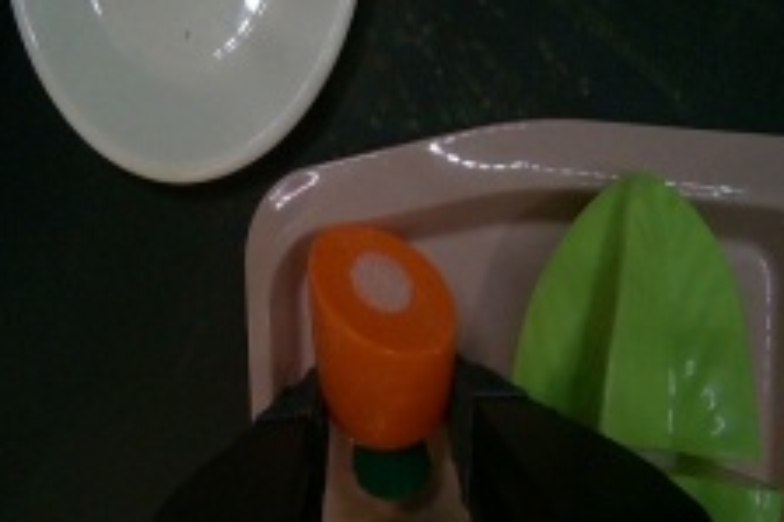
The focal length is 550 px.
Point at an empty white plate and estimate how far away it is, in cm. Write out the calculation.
Location: (187, 22)
Endpoints: (22, 31), (344, 31)
Apparent size = 344 − 22 = 322 px
Real size ≈ 8.8 cm
Distance from the camera = focal length × real size ÷ apparent size = 550 × 8.8 ÷ 322 = 15.0 cm
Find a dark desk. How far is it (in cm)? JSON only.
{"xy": [19, 373], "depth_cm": 16.9}
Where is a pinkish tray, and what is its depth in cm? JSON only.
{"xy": [299, 246], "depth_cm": 14.5}
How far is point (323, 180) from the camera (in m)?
0.143
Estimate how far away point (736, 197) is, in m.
0.128
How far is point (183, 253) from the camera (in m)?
0.158
